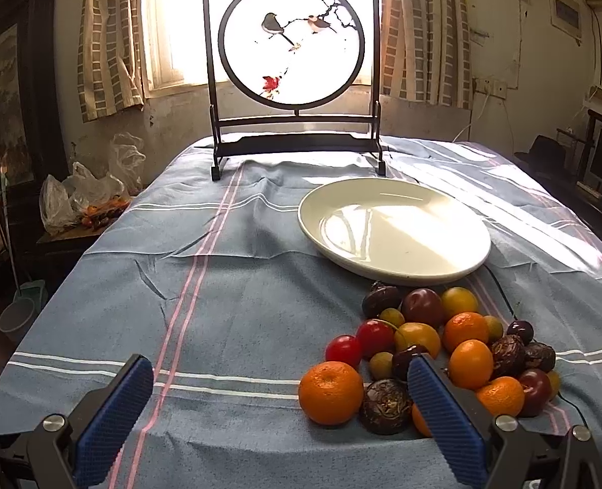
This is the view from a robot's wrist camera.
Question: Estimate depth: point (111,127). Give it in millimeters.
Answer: around 1214 mm

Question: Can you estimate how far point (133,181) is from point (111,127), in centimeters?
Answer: around 36 cm

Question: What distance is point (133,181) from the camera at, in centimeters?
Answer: around 116 cm

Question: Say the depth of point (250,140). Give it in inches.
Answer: around 25 in

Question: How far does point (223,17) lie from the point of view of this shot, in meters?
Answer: around 0.48 m

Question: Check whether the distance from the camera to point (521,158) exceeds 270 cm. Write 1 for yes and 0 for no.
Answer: 0

